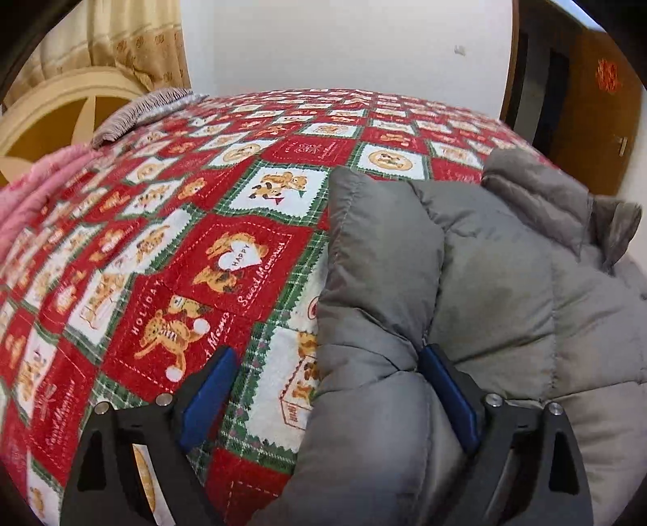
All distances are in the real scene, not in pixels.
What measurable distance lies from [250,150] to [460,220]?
9.92 inches

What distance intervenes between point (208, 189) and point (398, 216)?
172 millimetres

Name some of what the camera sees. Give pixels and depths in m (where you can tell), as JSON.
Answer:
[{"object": "cream headboard", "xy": [60, 105]}, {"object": "pink blanket", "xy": [32, 194]}, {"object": "jacket", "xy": [505, 283], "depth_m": 0.101}, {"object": "striped pillow", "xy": [137, 109]}, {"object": "red patchwork bedspread", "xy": [227, 259], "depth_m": 0.144}]

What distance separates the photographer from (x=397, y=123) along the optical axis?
360mm

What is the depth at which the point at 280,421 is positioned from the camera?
88 millimetres

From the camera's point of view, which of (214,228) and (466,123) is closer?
(214,228)

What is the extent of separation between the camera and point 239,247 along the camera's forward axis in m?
0.151

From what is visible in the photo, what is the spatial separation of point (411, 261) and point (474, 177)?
0.649 ft

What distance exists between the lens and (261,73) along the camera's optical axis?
1.371 meters

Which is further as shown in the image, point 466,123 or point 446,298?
point 466,123

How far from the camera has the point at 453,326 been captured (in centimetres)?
10.2

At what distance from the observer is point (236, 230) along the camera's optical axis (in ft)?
0.535

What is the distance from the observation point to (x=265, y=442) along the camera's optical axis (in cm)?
8.2

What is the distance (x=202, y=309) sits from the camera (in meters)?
0.122

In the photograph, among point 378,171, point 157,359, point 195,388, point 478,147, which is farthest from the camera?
point 478,147

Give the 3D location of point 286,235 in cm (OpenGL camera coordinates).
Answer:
(-2.7, 2.9, -15.9)

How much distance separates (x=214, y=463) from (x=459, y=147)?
427 millimetres

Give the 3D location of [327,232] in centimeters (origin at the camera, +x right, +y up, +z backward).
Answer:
(0.0, 3.1, -16.1)
